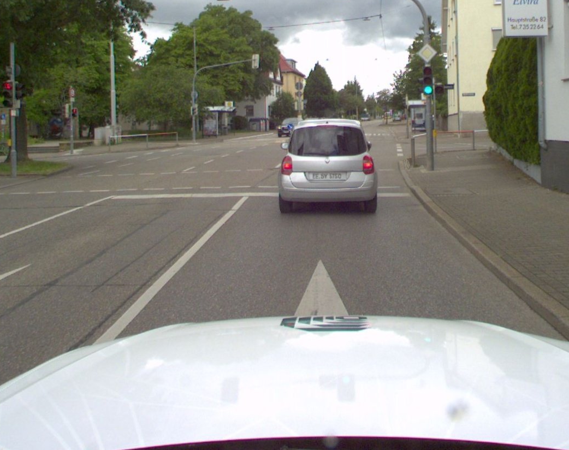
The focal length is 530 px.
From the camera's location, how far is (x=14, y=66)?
19605 mm

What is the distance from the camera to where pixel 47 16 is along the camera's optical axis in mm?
22041

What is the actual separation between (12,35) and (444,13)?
32294mm

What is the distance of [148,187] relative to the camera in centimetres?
1323

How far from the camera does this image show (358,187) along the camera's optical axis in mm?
8300

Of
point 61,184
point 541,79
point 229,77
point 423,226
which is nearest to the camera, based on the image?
point 423,226

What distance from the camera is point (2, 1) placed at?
15.0m

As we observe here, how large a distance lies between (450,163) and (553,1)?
7636 mm

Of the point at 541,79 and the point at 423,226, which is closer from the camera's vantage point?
the point at 423,226

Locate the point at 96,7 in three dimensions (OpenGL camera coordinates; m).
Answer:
(-8.47, 9.63, -22.96)

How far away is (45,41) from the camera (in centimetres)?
1981

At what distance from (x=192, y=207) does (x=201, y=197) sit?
1.10 metres

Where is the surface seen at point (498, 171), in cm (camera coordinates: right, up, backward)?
(559, 138, -1346)

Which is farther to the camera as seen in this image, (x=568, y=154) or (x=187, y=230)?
(x=568, y=154)

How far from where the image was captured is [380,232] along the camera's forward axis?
7.76 m

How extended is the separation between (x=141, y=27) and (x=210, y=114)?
22.0 metres

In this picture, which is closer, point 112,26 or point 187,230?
point 187,230

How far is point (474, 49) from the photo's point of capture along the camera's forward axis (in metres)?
31.4

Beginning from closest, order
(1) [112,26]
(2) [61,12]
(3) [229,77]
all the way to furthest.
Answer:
(2) [61,12] < (1) [112,26] < (3) [229,77]

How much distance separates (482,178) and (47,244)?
936cm

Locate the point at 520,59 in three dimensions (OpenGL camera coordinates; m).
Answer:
(5.20, 3.54, -10.88)

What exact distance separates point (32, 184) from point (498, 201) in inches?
502

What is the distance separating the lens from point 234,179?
46.0 feet
